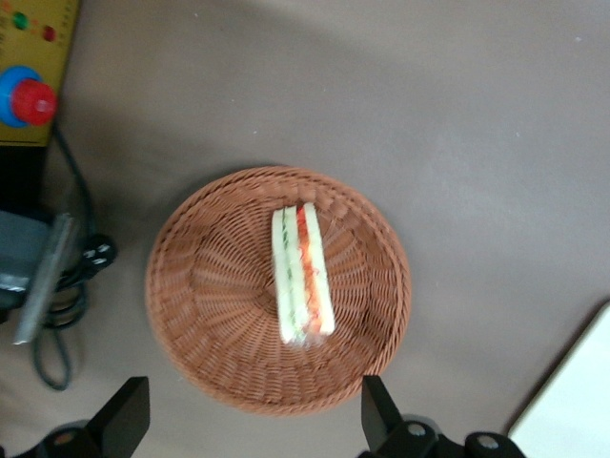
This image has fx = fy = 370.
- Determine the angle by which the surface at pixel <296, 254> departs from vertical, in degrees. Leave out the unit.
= 42
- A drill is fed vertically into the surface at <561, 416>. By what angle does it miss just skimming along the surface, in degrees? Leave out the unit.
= 89
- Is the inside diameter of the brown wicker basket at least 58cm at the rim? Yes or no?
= No
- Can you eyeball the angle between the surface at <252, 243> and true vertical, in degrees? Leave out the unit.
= 82
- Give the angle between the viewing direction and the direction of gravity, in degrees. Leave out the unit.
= 12
